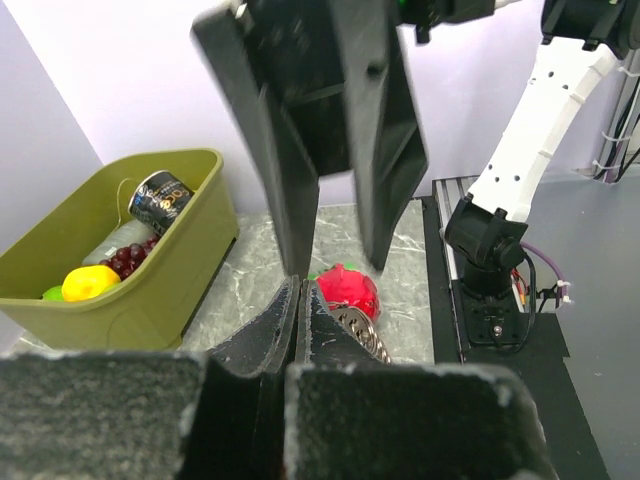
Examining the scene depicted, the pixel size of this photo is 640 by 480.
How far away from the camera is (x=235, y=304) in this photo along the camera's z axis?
0.645 metres

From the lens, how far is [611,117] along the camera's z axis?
0.644m

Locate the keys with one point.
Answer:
[362,331]

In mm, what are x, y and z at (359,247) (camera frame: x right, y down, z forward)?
(72, 9, 692)

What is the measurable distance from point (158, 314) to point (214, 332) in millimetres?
100

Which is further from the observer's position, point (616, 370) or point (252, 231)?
point (252, 231)

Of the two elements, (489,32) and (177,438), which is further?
(489,32)

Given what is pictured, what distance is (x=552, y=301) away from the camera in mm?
525

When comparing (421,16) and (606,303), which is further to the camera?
(606,303)

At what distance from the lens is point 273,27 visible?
174 millimetres

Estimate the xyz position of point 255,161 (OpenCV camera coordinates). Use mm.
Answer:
(-29, -37, 177)

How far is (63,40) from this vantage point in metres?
0.695

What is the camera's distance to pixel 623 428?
1.311 feet

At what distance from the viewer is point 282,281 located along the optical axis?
665 mm

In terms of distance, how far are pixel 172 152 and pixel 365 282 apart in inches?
18.49

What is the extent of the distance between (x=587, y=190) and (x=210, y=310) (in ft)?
2.247

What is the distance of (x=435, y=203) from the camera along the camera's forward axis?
2.455 feet

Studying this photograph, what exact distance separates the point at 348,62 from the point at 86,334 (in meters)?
0.530
